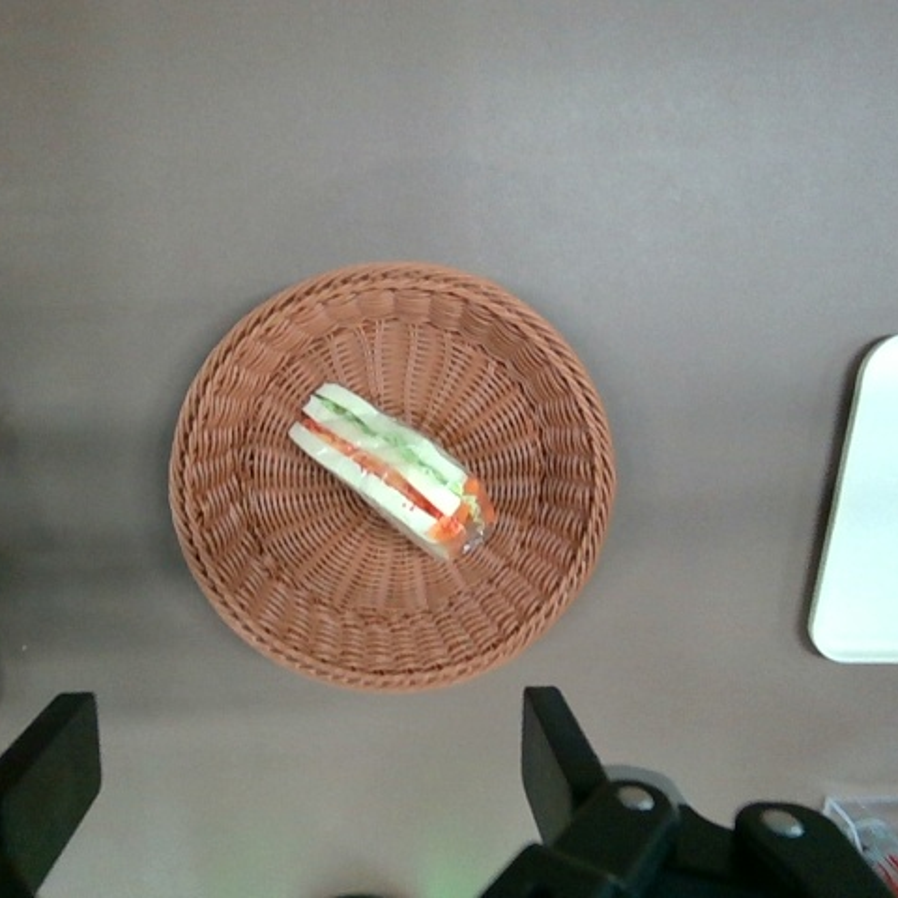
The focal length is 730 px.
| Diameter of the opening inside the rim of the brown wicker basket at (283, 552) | 27.4 centimetres |
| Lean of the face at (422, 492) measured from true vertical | 53 deg |
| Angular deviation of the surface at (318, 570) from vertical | 86 deg |
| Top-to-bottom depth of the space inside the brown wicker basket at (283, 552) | 4.2 centimetres |
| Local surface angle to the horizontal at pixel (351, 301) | 60 deg |
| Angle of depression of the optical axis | 75 deg |
